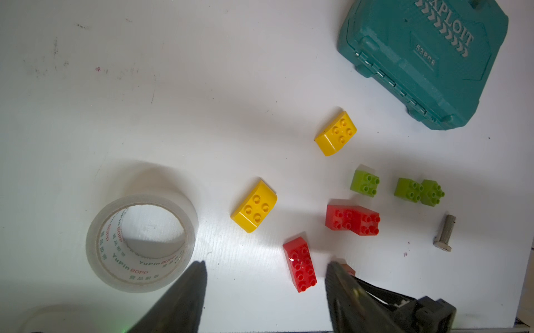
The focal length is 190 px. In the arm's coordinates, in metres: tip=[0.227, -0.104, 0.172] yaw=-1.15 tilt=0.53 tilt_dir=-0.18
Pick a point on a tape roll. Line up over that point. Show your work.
Tape roll: at (134, 272)
Where the gripper would land: (228, 201)
Offset right in the picture ~ -0.100 m
Offset up in the picture ~ -0.058 m
Picture right, in the arm's axes = (cos(yaw), sin(yaw)) = (cos(-1.15), sin(-1.15)) = (0.408, -0.913)
Picture up, in the arm's axes = (-sin(yaw), cos(yaw)) = (0.913, 0.408)
Move = offset right * picture right + offset up * picture up = -0.100 * (0.408, -0.913) + (-0.058) * (0.913, 0.408) = (-0.094, 0.068) m
New position = tip + move = (0.227, -0.104) + (-0.094, 0.068) = (0.133, -0.036) m
Length of the move = sqrt((-0.094)**2 + 0.068**2) = 0.116 m
Lined up to begin with (within 0.02 m)? 0.116 >= 0.02, so no
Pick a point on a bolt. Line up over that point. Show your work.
Bolt: at (442, 243)
Where the gripper would land: (228, 201)
Offset right in the picture ~ 0.390 m
Offset up in the picture ~ -0.095 m
Picture right, in the arm's axes = (cos(yaw), sin(yaw)) = (cos(-1.15), sin(-1.15)) = (0.408, -0.913)
Picture up, in the arm's axes = (-sin(yaw), cos(yaw)) = (0.913, 0.408)
Move = offset right * picture right + offset up * picture up = 0.390 * (0.408, -0.913) + (-0.095) * (0.913, 0.408) = (0.072, -0.395) m
New position = tip + move = (0.227, -0.104) + (0.072, -0.395) = (0.299, -0.499) m
Length of the move = sqrt(0.072**2 + (-0.395)**2) = 0.402 m
Lined up to begin with (within 0.02 m)? 0.402 >= 0.02, so no
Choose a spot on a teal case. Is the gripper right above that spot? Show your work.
Teal case: at (425, 45)
Where the gripper would land: (228, 201)
Offset right in the picture ~ 0.259 m
Offset up in the picture ~ 0.199 m
Picture right, in the arm's axes = (cos(yaw), sin(yaw)) = (cos(-1.15), sin(-1.15)) = (0.408, -0.913)
Picture up, in the arm's axes = (-sin(yaw), cos(yaw)) = (0.913, 0.408)
Move = offset right * picture right + offset up * picture up = 0.259 * (0.408, -0.913) + 0.199 * (0.913, 0.408) = (0.287, -0.155) m
New position = tip + move = (0.227, -0.104) + (0.287, -0.155) = (0.514, -0.259) m
Length of the move = sqrt(0.287**2 + (-0.155)**2) = 0.326 m
Lined up (within 0.02 m)? 0.326 >= 0.02, so no
